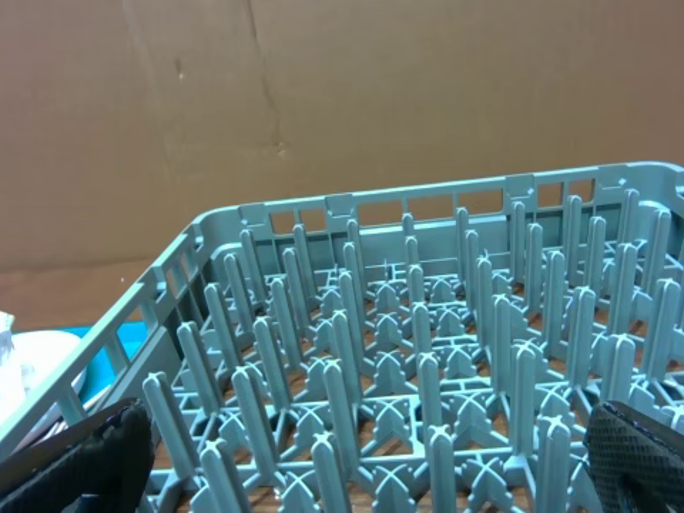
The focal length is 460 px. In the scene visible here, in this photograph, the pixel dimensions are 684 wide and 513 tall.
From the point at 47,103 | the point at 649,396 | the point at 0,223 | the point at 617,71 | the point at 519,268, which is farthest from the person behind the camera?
the point at 0,223

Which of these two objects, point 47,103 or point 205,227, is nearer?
point 205,227

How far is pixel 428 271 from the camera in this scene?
0.488m

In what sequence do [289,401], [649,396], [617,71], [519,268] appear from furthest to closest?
[617,71] > [519,268] > [289,401] > [649,396]

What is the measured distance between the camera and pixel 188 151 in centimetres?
60.9

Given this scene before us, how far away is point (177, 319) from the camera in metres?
0.412

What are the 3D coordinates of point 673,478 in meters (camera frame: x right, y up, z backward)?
(0.050, -0.034, -0.067)

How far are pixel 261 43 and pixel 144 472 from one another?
0.538 meters

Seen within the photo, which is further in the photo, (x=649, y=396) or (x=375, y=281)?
(x=375, y=281)

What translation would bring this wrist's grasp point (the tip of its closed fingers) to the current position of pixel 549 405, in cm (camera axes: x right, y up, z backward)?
(12.8, -6.1, -19.4)

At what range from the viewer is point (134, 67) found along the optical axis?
0.569 metres

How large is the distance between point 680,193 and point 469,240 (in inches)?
8.15

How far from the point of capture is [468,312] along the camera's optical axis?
0.418m

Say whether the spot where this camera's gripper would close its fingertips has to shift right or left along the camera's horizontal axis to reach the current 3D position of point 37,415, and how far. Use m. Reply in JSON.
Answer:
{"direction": "left", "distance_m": 0.168}

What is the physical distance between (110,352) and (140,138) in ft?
1.211

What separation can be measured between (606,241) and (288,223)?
34.0 centimetres

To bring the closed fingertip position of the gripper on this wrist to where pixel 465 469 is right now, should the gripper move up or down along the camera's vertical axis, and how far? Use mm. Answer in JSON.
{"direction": "down", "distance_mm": 91}

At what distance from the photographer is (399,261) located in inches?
19.46

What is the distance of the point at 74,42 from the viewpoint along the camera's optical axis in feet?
1.847

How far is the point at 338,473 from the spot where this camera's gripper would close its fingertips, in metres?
0.132

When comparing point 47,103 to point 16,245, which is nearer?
point 47,103

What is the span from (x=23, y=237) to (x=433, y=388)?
670 millimetres

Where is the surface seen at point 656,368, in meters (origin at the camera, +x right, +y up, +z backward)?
(0.221, -0.079, -0.310)

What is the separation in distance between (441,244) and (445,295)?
0.060 meters

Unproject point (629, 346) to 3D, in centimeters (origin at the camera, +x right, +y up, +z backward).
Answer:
(15.6, -4.9, -24.1)

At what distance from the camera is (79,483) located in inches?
2.95

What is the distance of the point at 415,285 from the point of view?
43.9 centimetres
